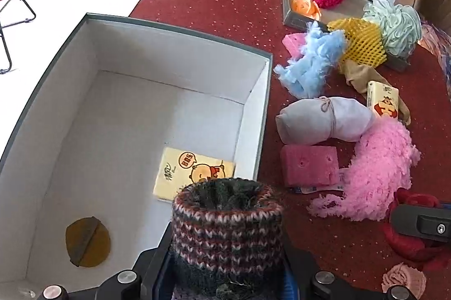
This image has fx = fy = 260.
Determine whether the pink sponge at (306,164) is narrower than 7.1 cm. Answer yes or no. yes
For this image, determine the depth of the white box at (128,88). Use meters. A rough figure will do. I'd estimate 0.29 m.
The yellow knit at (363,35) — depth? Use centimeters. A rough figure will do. About 36 cm from the camera.
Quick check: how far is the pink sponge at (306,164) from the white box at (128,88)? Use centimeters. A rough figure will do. Roughly 23 cm.
